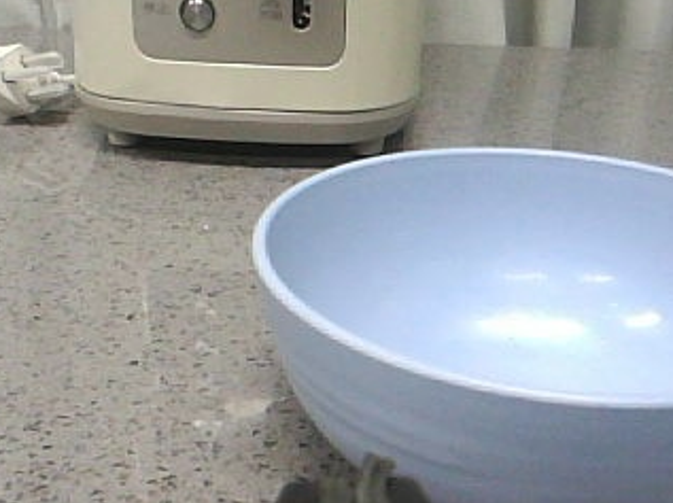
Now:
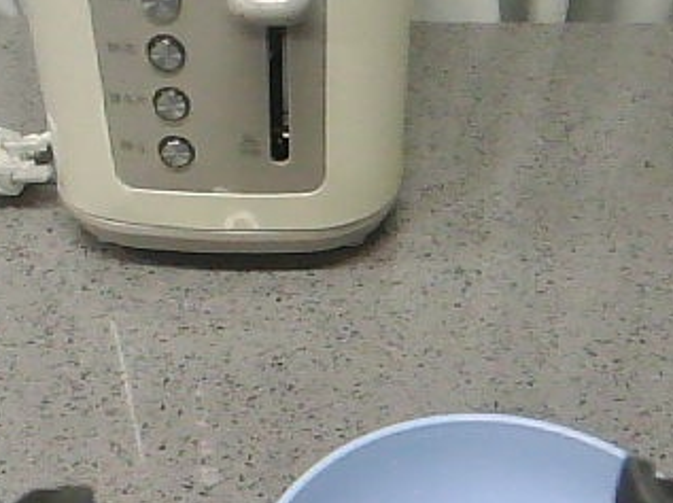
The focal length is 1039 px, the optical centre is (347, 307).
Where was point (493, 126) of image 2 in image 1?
[505, 98]
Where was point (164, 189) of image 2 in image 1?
[183, 59]
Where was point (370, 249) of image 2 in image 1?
hidden
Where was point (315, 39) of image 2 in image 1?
out of view
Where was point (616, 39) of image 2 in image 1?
[621, 57]
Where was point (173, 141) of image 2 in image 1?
[195, 0]
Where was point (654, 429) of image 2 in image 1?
out of view
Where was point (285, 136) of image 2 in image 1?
out of view
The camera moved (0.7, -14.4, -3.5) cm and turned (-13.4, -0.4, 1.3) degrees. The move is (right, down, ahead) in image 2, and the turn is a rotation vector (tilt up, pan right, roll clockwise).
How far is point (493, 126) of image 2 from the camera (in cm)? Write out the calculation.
Match in image 1: (505, 98)
Lens distortion: small
Without the rotation = (505, 98) rotated by (13.4, 0.4, -1.3) degrees = (517, -177)
Disparity in y = -177 − 126 = -303 px
Pixels from centre = -177 − 307 = -484 px
Depth = (focal length × move down − pixels from centre × move ahead) ÷ disparity = (1039 × (-14.4) − (-484) × (-3.5)) ÷ (-303) = (-14961.6 − 1694) ÷ (-303) = -16655.6 ÷ (-303) = 55.0 cm
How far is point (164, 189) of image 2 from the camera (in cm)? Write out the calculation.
Match in image 1: (183, 59)
Lens distortion: small
Without the rotation = (183, 59) rotated by (13.4, 0.4, -1.3) degrees = (167, -214)
Disparity in y = -214 − 189 = -403 px
Pixels from centre = -214 − 307 = -521 px
Depth = (focal length × move down − pixels from centre × move ahead) ÷ disparity = (1039 × (-14.4) − (-521) × (-3.5)) ÷ (-403) = (-14961.6 − 1823.5) ÷ (-403) = -16785.1 ÷ (-403) = 41.7 cm
